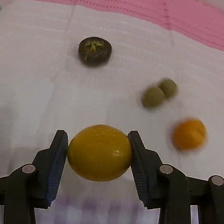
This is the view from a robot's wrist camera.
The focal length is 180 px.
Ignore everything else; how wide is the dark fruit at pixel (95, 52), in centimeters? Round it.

4

